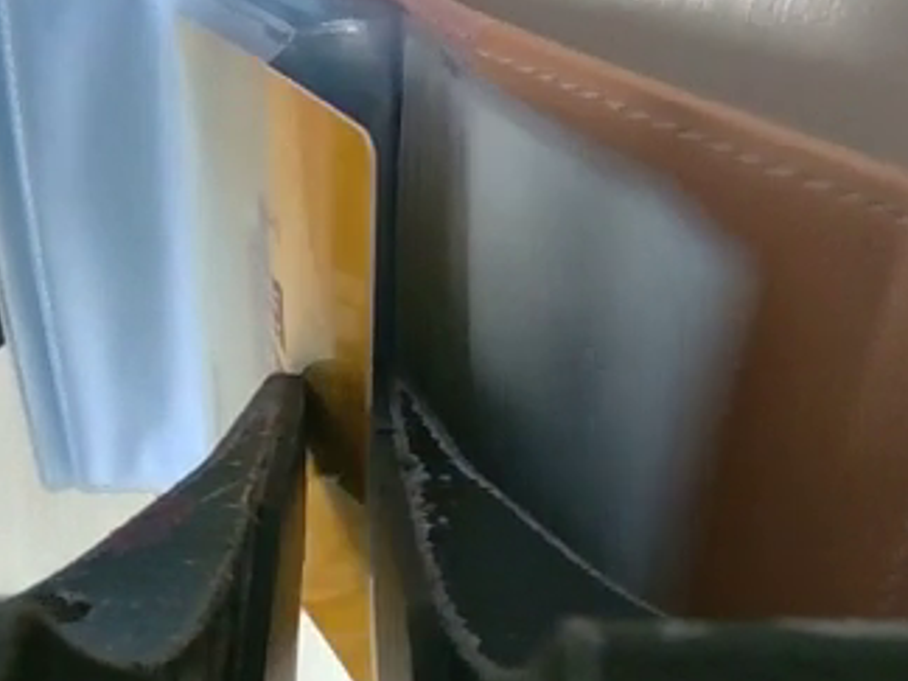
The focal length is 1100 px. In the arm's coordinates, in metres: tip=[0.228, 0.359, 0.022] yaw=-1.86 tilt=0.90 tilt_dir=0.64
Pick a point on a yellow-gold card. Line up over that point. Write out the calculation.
Yellow-gold card: at (320, 250)
Going straight down, the gripper lands at: (399, 365)
Error right in the image ~ 0.007 m (as if seen from straight overhead; perspective puts the point's pixel left of the landing spot)
Error up in the image ~ 0.026 m
Image right, in the arm's axes = (cos(yaw), sin(yaw)) = (cos(-1.86), sin(-1.86)) = (-0.285, -0.958)
Image up, in the arm's axes = (-sin(yaw), cos(yaw)) = (0.958, -0.285)
Move = error right * image right + error up * image up = 0.007 * (-0.285, -0.958) + 0.026 * (0.958, -0.285) = (0.023, -0.014) m
Target = tip + move = (0.228, 0.359) + (0.023, -0.014) = (0.251, 0.345) m
Length of the move = sqrt(0.023**2 + (-0.014)**2) = 0.027 m
Lined up before moving (within 0.02 m)? 0.027 >= 0.02, so no
